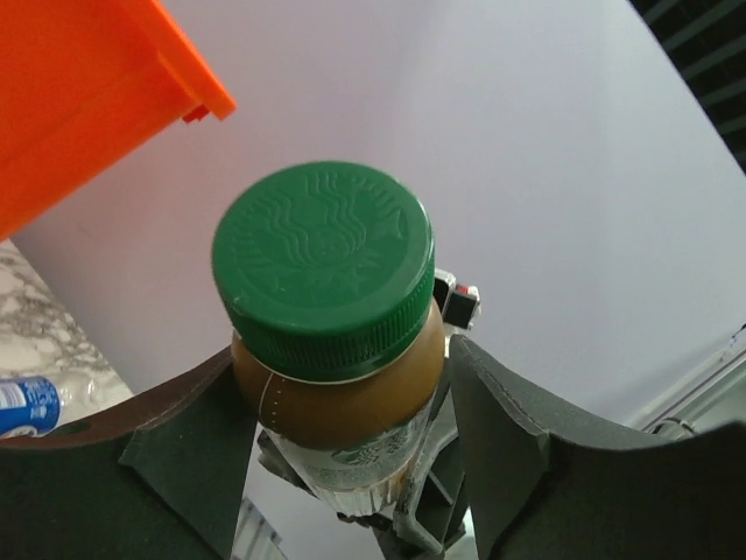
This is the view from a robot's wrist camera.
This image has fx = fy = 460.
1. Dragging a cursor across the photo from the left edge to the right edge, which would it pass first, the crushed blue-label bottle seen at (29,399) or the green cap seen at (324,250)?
the crushed blue-label bottle
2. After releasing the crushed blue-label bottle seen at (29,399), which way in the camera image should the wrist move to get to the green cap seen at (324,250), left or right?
right
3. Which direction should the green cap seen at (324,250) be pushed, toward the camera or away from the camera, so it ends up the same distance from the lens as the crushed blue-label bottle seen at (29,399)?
away from the camera
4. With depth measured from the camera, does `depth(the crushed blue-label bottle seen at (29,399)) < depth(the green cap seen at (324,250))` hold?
no
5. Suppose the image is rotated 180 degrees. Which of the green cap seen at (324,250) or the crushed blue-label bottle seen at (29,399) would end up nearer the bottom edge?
the green cap
